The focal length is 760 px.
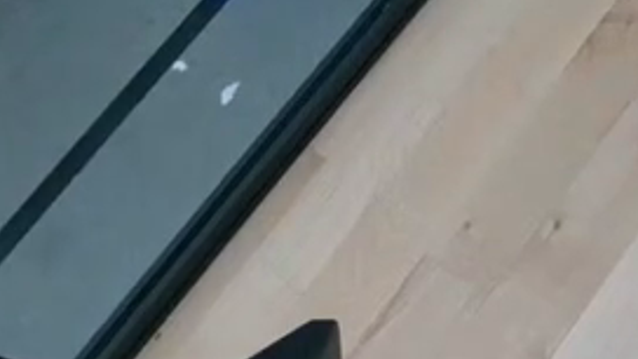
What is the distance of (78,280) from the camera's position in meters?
1.764

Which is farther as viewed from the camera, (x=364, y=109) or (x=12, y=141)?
(x=12, y=141)

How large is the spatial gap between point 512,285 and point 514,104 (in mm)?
114

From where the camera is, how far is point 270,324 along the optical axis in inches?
17.65

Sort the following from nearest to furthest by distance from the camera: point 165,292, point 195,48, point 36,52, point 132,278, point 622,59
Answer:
point 622,59 → point 165,292 → point 132,278 → point 195,48 → point 36,52

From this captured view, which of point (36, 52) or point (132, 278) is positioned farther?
point (36, 52)

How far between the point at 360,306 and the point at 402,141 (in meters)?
0.106

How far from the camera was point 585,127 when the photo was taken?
0.420 m

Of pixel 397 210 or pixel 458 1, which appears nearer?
pixel 397 210

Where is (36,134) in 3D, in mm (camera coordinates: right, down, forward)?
(-691, -107, 2054)

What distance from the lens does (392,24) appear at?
0.504 meters

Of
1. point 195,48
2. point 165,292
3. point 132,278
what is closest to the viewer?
point 165,292

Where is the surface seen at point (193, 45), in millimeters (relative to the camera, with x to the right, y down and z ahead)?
(-297, -326, 1973)

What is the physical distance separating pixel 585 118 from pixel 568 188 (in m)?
0.046

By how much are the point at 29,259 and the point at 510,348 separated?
65.20 inches

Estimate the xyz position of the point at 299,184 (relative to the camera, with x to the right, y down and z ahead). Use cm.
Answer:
(-1.0, 0.3, 48.6)

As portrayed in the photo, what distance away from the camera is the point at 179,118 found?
73.91 inches

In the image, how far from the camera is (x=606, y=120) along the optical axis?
417 millimetres

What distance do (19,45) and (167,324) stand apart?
6.408ft

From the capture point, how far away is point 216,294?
0.474 metres

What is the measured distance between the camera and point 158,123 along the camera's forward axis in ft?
6.219

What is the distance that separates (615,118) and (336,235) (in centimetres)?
17.7

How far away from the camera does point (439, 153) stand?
45.3 centimetres
